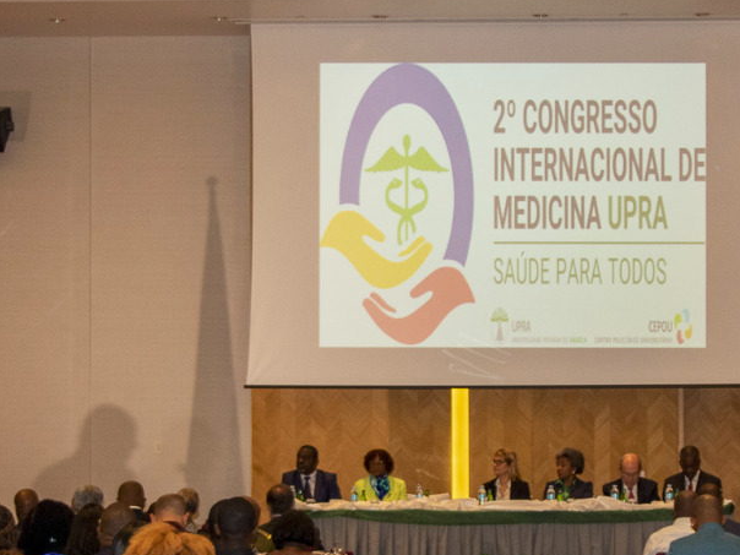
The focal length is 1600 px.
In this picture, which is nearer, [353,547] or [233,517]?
[233,517]

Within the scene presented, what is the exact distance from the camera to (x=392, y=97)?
13.0m

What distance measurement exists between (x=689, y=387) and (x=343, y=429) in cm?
323

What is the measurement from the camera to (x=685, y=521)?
28.9ft

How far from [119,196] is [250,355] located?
2226 millimetres

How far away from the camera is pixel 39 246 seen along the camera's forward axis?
46.7ft

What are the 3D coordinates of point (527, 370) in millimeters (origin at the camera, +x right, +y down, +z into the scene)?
(1261, 746, 12709)

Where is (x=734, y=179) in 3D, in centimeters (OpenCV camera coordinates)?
(292, -79, 1265)

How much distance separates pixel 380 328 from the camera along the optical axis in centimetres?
1290

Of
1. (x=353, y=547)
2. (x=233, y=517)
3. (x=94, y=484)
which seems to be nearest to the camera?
(x=233, y=517)

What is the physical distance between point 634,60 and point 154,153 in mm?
4282

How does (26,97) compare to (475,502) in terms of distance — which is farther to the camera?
(26,97)

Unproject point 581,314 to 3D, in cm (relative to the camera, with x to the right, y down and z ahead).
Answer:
(168, 29, 1263)

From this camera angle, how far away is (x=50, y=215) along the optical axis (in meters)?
14.2

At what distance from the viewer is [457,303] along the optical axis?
1278 centimetres

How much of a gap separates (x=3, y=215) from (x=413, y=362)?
399 cm

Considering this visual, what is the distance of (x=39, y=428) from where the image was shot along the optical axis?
14.2 metres

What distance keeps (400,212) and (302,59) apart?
4.97ft

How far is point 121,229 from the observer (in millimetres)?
14260

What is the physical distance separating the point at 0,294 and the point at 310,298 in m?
2.99

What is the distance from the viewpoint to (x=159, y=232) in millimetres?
14231

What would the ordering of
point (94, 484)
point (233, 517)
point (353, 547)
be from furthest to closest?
1. point (94, 484)
2. point (353, 547)
3. point (233, 517)
